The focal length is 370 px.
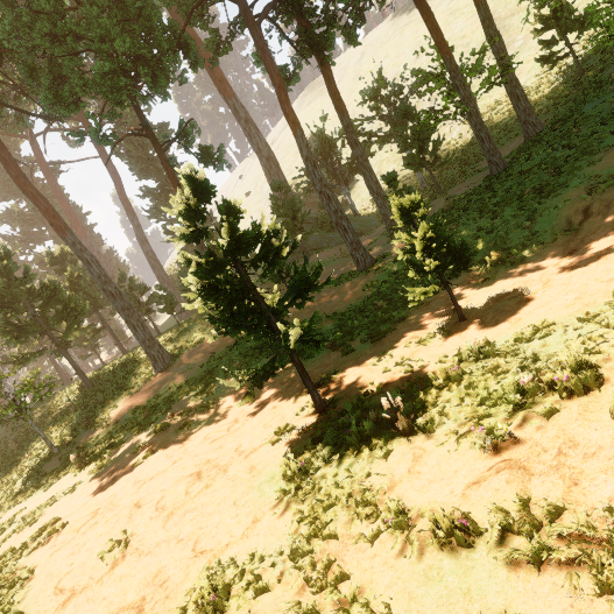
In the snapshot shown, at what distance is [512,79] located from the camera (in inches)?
879

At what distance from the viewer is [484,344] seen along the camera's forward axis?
770 cm

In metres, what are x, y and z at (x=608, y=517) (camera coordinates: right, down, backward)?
(2.89, 2.04, -3.59)

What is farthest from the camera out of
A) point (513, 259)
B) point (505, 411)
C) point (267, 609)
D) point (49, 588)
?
point (513, 259)

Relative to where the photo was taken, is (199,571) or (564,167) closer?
(199,571)

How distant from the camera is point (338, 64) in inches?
3122

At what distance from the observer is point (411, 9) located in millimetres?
69786

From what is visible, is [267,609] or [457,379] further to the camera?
[457,379]

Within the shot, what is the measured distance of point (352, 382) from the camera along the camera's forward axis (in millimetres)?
9805

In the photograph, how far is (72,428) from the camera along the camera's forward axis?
69.5 feet

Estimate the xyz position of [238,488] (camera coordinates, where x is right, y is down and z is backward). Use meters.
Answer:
(-1.43, 3.76, -7.47)

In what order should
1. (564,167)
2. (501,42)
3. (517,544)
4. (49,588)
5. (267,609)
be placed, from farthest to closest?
(501,42), (564,167), (49,588), (267,609), (517,544)

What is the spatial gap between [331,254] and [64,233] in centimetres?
1686

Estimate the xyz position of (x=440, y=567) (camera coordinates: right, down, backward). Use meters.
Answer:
(1.46, 2.87, -4.01)

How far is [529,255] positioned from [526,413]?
854cm

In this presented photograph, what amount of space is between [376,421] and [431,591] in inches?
143

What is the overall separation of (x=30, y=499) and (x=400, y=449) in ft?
56.1

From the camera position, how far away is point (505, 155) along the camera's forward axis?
23.9 metres

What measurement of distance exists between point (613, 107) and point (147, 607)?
2306 cm

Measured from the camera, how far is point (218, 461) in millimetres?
8875

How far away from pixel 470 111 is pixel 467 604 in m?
21.4

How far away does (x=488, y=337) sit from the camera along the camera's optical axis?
8322mm

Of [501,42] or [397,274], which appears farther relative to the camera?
[501,42]
